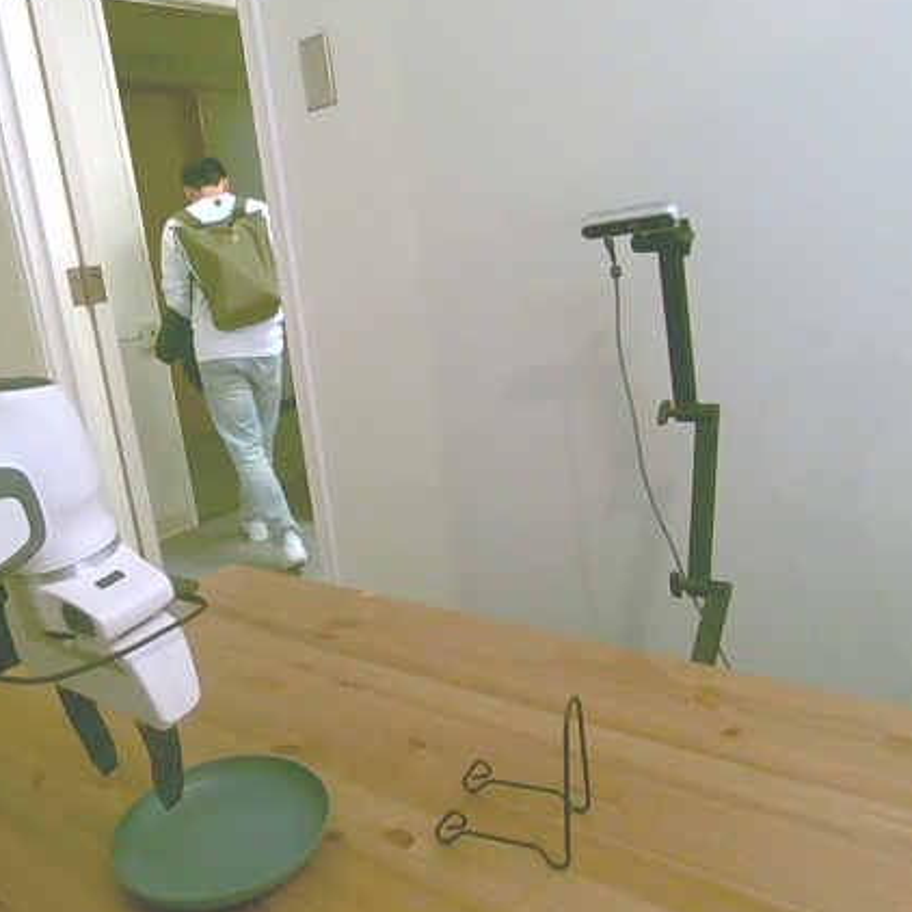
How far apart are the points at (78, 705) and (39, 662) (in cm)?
4.8
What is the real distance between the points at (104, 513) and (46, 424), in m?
0.084
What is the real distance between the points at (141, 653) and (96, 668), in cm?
7.2
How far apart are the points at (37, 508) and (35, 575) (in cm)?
6.2
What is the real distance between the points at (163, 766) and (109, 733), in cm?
9.5
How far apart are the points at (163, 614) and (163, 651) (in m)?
0.027
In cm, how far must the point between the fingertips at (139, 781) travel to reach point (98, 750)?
4.6
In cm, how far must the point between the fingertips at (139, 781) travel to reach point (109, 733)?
5.0
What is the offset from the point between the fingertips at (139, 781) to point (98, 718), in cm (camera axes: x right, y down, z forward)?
-3.8, -4.9, 1.2
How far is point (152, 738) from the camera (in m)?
0.634
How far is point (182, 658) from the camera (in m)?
0.603
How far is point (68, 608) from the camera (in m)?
0.584
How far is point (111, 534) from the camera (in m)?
0.621
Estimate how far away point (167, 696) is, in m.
0.592
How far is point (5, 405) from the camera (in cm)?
55.5
